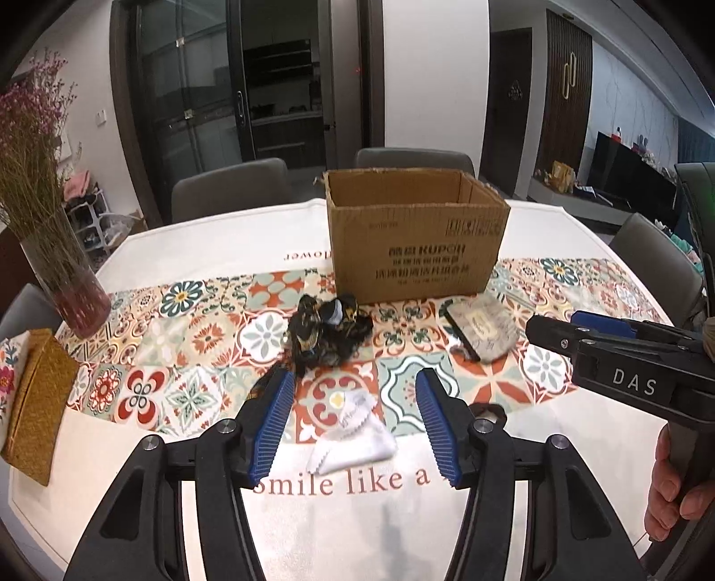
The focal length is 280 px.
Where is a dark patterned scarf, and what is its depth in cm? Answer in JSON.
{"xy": [328, 329], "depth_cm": 29.4}
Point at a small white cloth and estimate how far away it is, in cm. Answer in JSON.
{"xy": [352, 440], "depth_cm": 24.5}
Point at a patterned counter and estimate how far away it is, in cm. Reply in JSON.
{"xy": [558, 277], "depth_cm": 43.2}
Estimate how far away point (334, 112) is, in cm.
133.5
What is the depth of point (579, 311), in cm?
15.8
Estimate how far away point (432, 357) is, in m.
0.32
